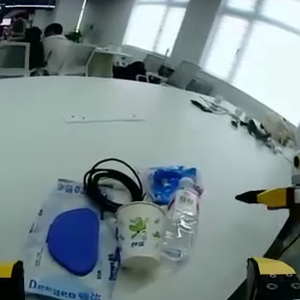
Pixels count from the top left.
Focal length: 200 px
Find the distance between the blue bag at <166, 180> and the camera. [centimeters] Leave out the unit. 40.6
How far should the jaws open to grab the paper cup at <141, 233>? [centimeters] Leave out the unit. 6.1
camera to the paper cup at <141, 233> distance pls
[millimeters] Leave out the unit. 249
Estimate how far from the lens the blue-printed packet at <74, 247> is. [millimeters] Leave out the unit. 253
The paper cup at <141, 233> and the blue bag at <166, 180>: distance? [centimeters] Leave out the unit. 18.1
